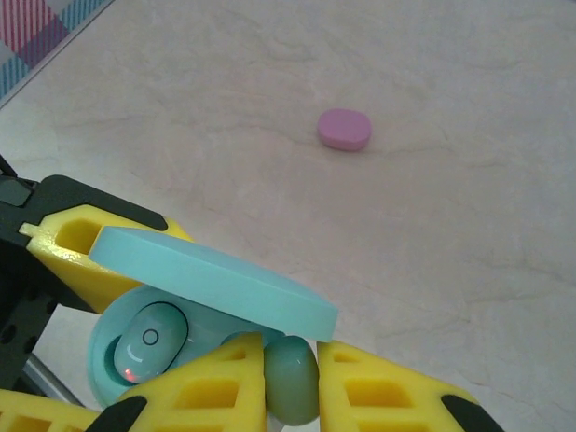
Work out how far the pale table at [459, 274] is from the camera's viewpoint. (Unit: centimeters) roughly 35.8 centimeters
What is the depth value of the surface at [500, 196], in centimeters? roughly 38.1 centimeters
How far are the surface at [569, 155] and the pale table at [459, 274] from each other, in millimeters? roughly 183 millimeters
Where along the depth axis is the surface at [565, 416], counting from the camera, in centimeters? roughly 30.9 centimeters
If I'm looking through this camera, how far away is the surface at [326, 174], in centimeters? roughly 41.1 centimeters
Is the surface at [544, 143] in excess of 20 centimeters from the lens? yes
